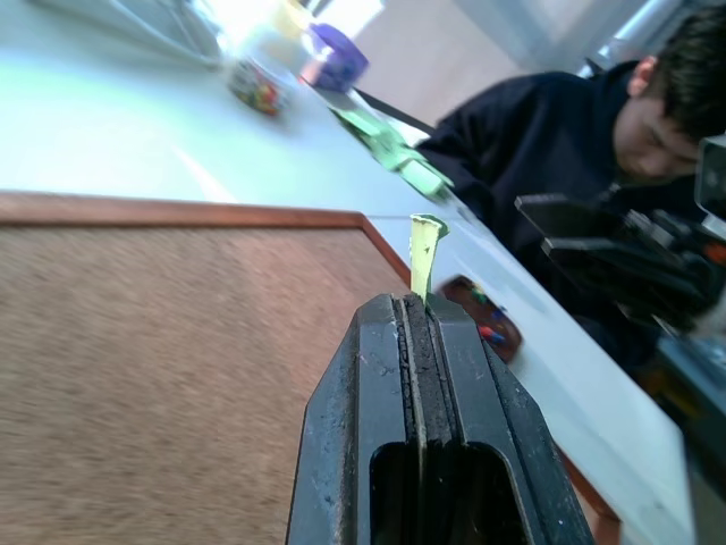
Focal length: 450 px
- Can you tell how far the point at x=153, y=229 is from the camera?
- Estimated at 228mm.
- Does the point at x=134, y=43 or the point at x=680, y=260 sit farther from the camera?
- Probably the point at x=134, y=43.
- If you measured from the camera, how much farther would the point at x=31, y=275 be than the point at x=90, y=508?
- That's about 38mm.
- Give me the range from the camera to the point at x=425, y=519.
- About 61mm from the camera.
- If I'm looking through this camera, how far away is the point at x=146, y=22?
- About 310mm from the camera.
- What's the distance between the point at x=425, y=519 and the point at x=90, y=508?
- About 116mm.
